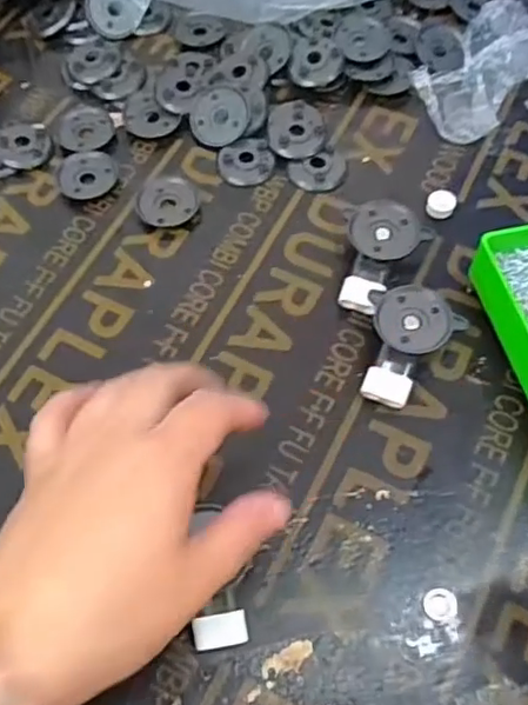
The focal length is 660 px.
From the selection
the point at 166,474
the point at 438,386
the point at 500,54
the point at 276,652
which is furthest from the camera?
the point at 500,54

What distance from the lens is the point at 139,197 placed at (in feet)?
1.488

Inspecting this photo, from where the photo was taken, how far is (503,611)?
0.330 metres

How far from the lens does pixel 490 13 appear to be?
53.9cm

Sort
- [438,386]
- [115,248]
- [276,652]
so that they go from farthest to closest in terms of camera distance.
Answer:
[115,248] → [438,386] → [276,652]

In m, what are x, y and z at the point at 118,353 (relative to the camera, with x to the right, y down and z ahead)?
(-0.090, 0.001, 0.399)

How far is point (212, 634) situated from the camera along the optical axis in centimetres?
30.9

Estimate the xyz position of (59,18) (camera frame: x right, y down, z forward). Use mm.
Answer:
(-164, -264, 540)

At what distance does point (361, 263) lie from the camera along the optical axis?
0.420 m

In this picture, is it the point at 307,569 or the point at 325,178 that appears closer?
the point at 307,569

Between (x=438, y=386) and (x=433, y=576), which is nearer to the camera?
(x=433, y=576)

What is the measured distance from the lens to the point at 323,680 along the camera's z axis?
1.017 ft

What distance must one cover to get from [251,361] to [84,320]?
108 millimetres

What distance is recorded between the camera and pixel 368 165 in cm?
48.1

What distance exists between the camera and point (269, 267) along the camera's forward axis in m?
0.432

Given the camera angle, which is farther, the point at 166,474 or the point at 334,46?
the point at 334,46

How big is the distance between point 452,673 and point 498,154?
1.140 ft

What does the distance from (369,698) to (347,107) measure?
0.400 m

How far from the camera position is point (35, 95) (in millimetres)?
514

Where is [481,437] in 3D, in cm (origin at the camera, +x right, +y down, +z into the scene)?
(12.2, 4.9, 37.7)

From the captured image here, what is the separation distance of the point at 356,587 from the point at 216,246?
234mm

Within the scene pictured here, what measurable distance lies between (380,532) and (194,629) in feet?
0.363

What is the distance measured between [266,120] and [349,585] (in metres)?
0.330
